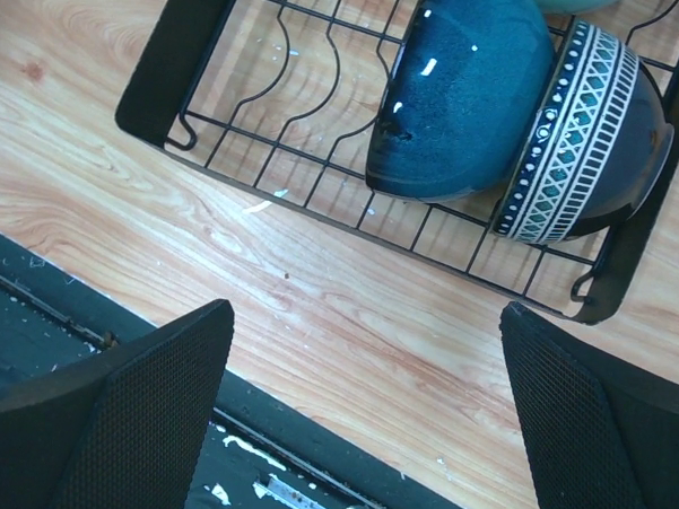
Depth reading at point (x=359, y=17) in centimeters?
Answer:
~33.2 centimetres
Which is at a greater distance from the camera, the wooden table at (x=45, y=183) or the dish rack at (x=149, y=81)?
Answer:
the wooden table
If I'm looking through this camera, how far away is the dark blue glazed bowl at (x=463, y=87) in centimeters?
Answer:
~18.7 centimetres
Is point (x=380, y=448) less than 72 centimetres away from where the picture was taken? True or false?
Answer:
true
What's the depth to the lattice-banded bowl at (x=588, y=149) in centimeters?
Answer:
~18.9 centimetres
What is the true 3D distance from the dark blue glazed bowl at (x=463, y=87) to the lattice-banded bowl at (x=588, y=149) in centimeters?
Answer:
~5.7 centimetres
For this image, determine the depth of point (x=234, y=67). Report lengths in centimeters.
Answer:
~34.8 centimetres
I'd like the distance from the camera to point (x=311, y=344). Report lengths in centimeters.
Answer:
~32.2 centimetres
